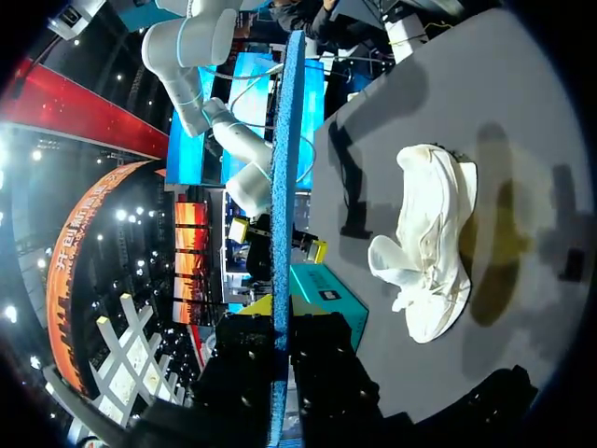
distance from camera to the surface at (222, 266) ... 6.20 m.
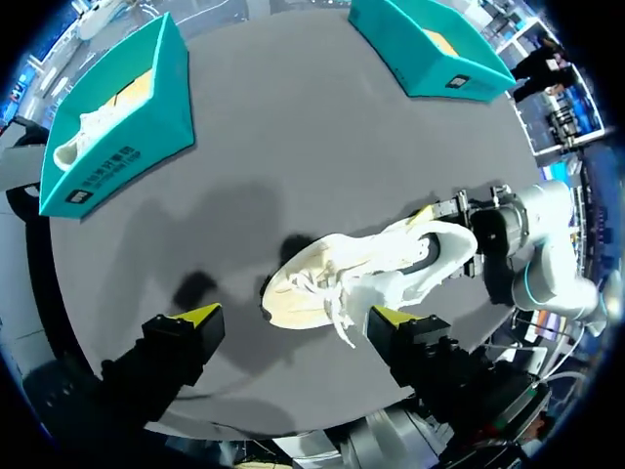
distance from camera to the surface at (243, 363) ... 0.29 m.
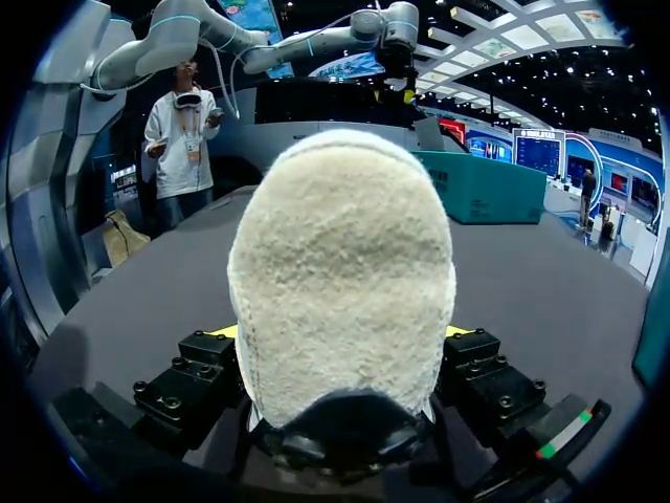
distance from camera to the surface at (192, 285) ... 0.20 m.
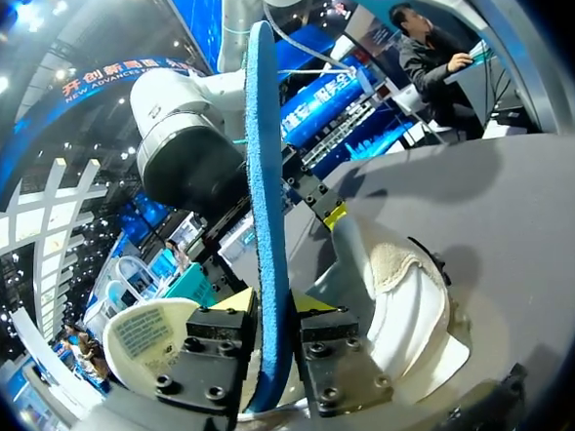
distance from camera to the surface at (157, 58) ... 2.87 m.
